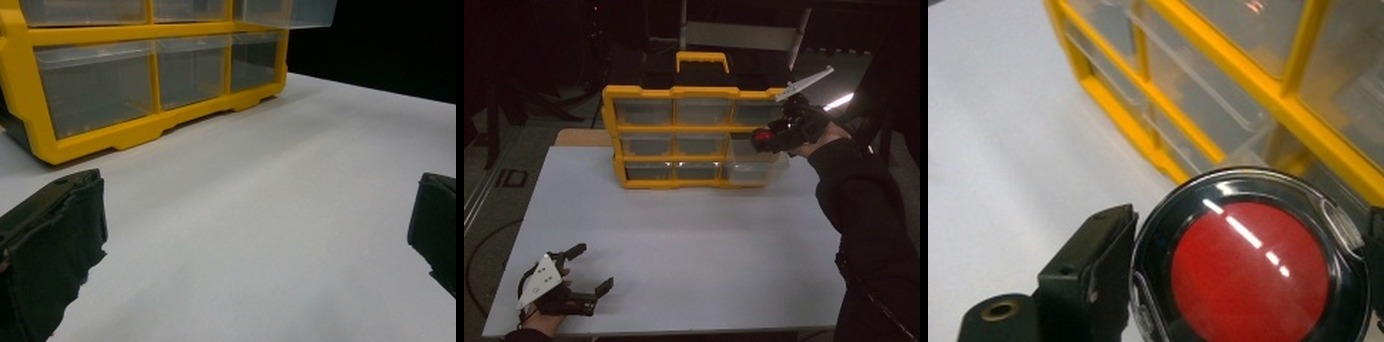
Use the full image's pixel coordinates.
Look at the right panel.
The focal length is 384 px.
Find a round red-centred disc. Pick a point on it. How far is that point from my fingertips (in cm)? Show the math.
Where the fingertips would meet: at (1241, 233), depth ≈ 11.2 cm
Round red-centred disc: at (1249, 284), depth ≈ 8.0 cm
Forward = object depth − fingertip depth = 8.0 − 11.2 = -3.2 cm
Right of the fingertips ≈ -0.1 cm
Down from the fingertips ≈ 0.9 cm
Total distance = √(forward² + right² + down²) = √((-3.2)² + (-0.1)² + 0.9²) = 3.3 cm
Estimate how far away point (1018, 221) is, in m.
0.373
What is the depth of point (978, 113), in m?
0.421
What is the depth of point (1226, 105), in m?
0.201
